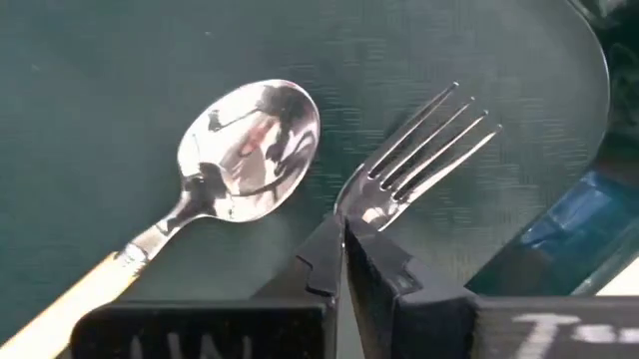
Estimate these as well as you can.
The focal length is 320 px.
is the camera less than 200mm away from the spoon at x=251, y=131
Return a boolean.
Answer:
true
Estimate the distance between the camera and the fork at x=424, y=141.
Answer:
126mm
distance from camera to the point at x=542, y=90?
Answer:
124mm
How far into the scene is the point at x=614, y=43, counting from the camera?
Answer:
118mm
